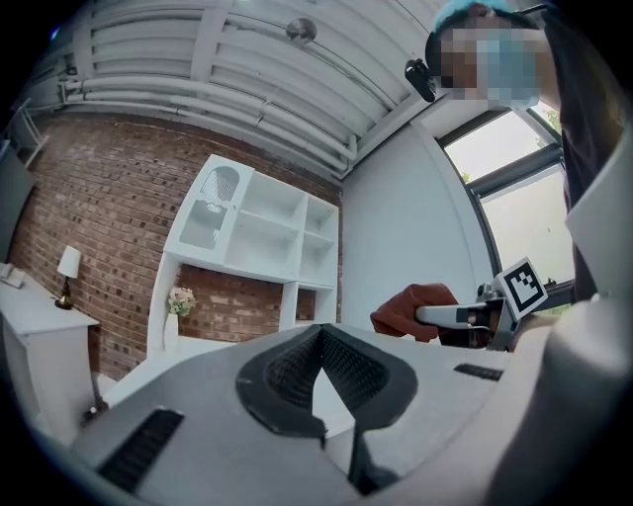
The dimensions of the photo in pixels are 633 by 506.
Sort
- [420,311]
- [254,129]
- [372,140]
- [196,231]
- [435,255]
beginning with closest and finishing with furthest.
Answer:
[420,311] < [196,231] < [435,255] < [254,129] < [372,140]

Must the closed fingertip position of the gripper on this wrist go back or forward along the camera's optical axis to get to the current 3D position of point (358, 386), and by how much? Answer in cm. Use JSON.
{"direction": "back", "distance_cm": 4.5}

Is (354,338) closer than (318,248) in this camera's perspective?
Yes

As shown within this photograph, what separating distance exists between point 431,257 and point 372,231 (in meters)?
0.58

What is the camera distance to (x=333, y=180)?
1.83 metres

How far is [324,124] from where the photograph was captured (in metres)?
1.41

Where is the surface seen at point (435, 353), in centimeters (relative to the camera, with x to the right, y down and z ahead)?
(5.9, 5.2, 5.5)

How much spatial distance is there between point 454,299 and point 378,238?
3.633 feet

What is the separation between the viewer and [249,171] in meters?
0.86

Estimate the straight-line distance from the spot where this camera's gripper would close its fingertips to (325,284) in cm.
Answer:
87.6

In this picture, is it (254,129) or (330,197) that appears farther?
(330,197)

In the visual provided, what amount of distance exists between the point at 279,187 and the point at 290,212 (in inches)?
10.29

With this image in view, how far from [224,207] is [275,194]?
0.45 meters

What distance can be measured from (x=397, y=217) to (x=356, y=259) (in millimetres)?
524

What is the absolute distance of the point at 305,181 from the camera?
156.9 cm

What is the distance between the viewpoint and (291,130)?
1.22 m

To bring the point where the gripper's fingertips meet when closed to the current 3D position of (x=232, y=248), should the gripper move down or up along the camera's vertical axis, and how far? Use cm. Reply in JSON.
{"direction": "up", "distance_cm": 7.1}

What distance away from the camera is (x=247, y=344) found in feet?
0.25

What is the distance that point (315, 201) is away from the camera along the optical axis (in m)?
1.15

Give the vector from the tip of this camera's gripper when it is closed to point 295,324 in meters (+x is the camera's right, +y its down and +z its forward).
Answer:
(-0.138, 0.364, 0.681)

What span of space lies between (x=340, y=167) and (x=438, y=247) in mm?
1268

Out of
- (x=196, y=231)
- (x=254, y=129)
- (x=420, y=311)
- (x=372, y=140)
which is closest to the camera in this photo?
(x=420, y=311)

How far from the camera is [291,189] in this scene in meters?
1.05

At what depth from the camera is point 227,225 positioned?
0.71 meters

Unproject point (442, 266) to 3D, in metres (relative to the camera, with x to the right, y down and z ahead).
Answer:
(0.745, 0.091, 0.744)

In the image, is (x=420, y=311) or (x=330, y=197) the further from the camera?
(x=330, y=197)

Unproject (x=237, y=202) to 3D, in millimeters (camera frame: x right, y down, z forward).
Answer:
(-459, -282, 773)
